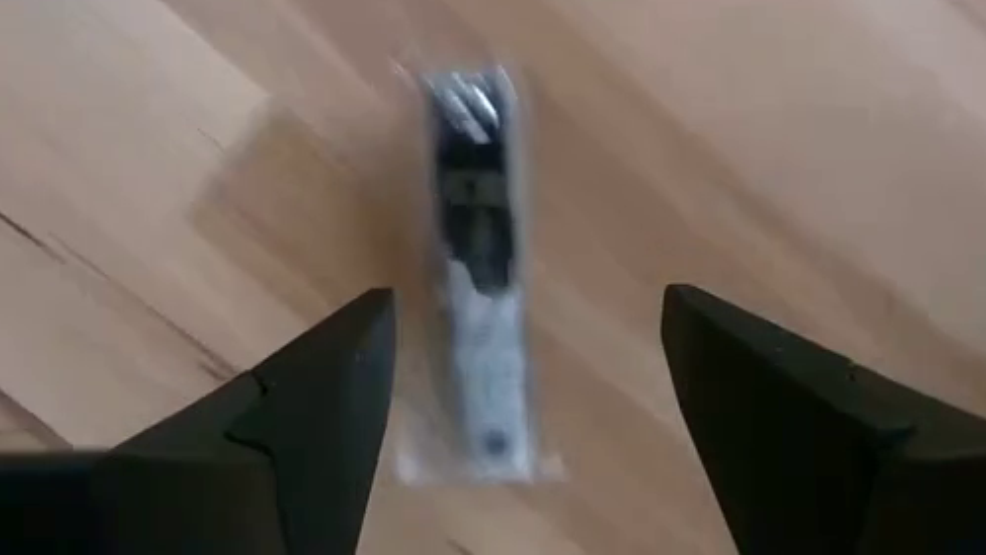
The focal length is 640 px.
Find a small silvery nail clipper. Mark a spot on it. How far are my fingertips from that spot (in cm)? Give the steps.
Where the fingertips would meet: at (541, 309), depth ≈ 10.9 cm
Small silvery nail clipper: at (477, 137), depth ≈ 12.6 cm
Ahead = object depth - fingertip depth = 12.6 - 10.9 = 1.7 cm
Right of the fingertips ≈ -1.1 cm
Down from the fingertips ≈ -3.1 cm
Straight-line distance = √(ahead² + right² + down²) = √(1.7² + (-1.1)² + (-3.1)²) = 3.7 cm
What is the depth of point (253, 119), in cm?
13.4
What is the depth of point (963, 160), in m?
0.133
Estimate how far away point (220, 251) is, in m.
0.137
